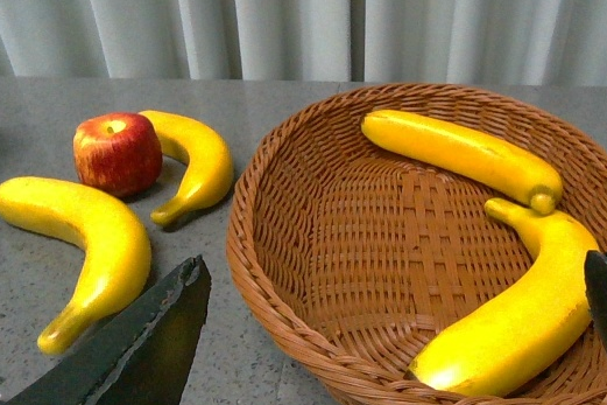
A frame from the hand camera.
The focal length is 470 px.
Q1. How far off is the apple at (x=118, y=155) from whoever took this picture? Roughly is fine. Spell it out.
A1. Three hundred sixty-eight millimetres.

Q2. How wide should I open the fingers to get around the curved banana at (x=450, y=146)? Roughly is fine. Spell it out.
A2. Thirty-eight millimetres.

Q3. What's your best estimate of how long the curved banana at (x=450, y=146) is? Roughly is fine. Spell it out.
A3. One hundred seventy millimetres.

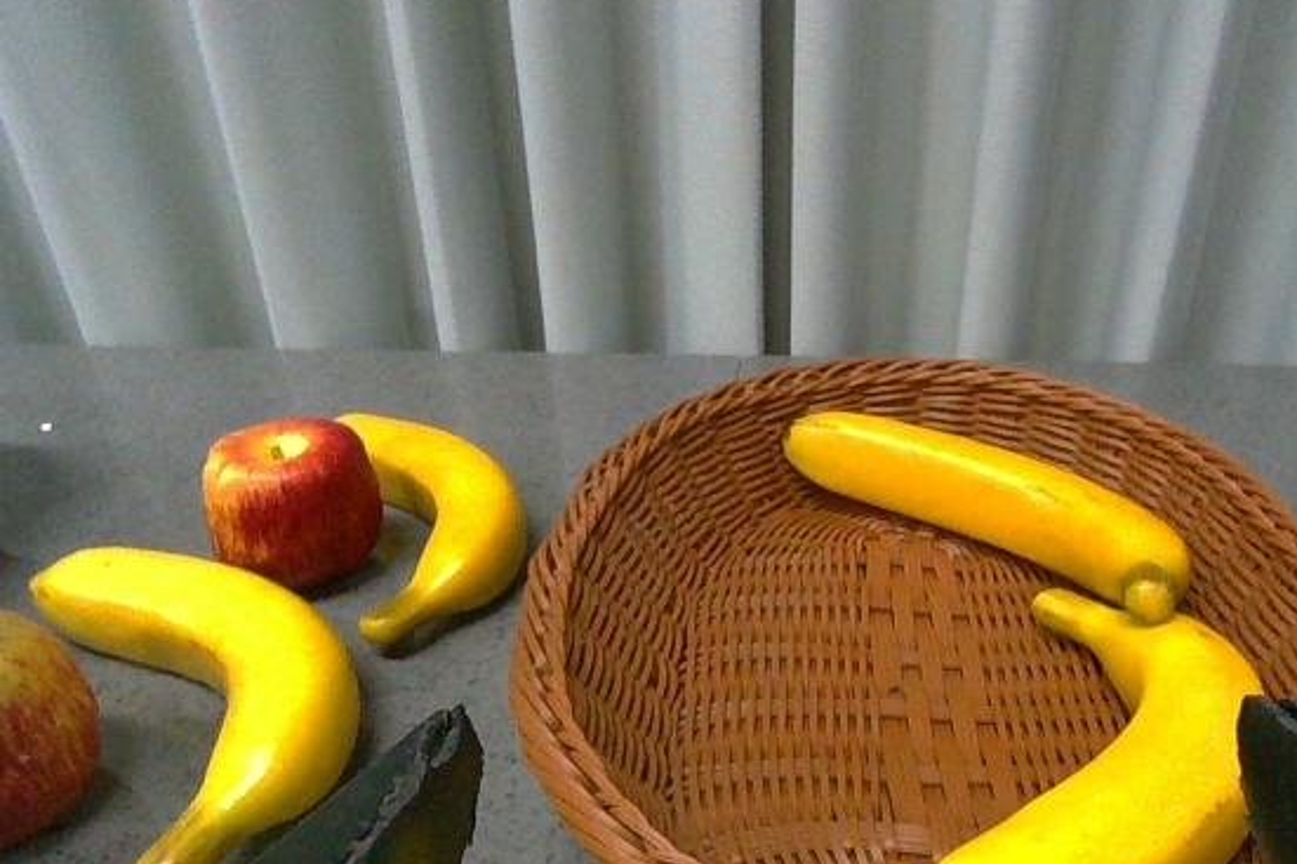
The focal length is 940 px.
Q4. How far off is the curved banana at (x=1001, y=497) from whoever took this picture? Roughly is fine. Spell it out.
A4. Three hundred seventy-three millimetres.

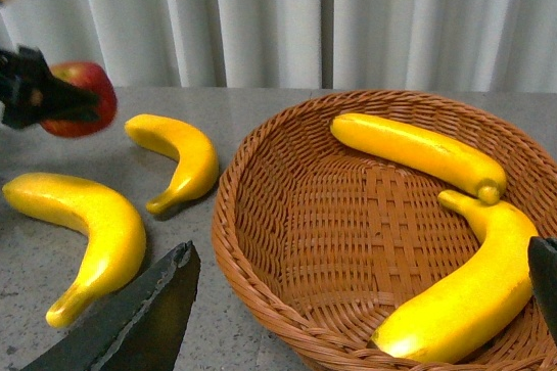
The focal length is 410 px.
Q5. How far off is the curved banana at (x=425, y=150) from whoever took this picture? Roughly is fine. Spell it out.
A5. Three hundred seventy-three millimetres.

